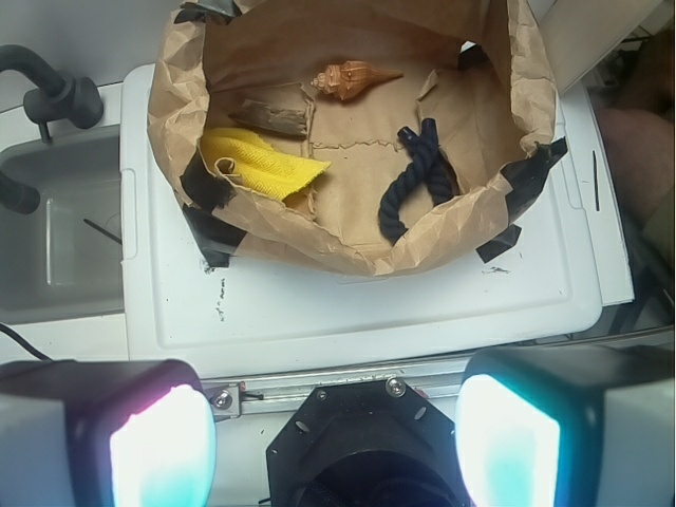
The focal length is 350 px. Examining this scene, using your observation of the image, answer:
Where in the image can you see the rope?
(414, 180)

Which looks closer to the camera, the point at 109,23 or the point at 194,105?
the point at 194,105

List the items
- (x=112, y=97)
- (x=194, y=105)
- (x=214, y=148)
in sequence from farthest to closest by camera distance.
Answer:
(x=112, y=97) → (x=214, y=148) → (x=194, y=105)

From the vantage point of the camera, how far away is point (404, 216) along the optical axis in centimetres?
30.2

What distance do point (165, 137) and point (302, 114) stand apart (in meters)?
0.136

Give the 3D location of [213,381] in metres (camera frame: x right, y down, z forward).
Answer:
(-0.090, 0.103, 0.290)

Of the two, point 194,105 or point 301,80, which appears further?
point 301,80

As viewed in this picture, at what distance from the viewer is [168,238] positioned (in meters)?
0.303

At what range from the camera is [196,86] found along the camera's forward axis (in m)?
0.215

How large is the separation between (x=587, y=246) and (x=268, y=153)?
0.983 ft

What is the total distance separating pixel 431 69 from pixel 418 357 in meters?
0.261

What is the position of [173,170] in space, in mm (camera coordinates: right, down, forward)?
(-82, -49, 191)

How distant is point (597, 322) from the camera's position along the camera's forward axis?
30.7 cm

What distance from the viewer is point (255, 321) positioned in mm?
296

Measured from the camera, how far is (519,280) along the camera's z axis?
30.3 cm

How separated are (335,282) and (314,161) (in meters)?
0.105

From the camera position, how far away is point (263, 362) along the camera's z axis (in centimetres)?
29.2

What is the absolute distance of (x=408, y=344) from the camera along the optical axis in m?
0.295
